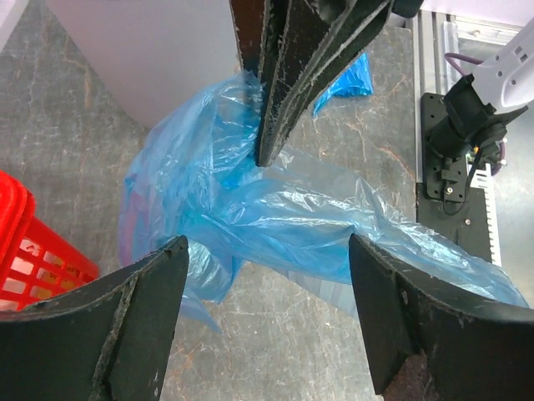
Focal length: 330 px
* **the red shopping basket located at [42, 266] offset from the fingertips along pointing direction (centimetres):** 6
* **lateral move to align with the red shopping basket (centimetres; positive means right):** -20
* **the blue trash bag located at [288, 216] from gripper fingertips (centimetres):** 2
